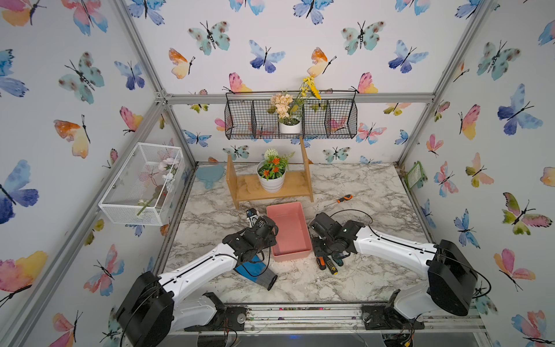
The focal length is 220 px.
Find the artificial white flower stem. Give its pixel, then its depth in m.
(167, 166), 0.782 m
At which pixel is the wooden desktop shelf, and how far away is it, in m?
(244, 187), 1.035 m
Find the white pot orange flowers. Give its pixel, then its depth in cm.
(271, 170), 90.1 cm
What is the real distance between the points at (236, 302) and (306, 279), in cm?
27.0
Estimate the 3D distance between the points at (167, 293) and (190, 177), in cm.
90.5
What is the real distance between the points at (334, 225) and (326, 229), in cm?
2.8
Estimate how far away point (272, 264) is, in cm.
87.6
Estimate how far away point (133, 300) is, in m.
0.423
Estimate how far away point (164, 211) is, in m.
0.710
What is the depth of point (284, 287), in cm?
82.5
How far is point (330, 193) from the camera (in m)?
1.107
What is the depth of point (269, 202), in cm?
106.3
